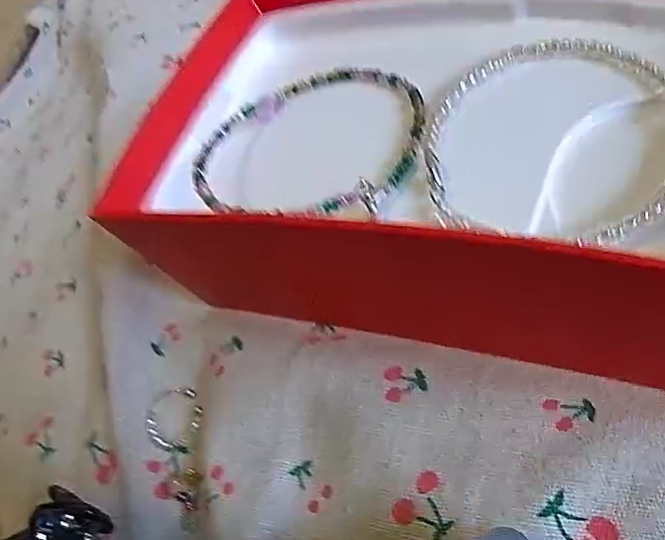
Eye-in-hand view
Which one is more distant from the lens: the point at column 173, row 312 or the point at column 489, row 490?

It would be the point at column 173, row 312.

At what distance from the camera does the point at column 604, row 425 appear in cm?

Looks like 11.8 cm.

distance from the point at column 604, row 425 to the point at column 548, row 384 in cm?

Roughly 1.6 cm.

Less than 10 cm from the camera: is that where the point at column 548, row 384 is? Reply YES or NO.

NO.

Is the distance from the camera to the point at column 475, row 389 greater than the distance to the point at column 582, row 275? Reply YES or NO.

YES.

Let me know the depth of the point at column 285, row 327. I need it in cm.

It's about 17.1 cm away.

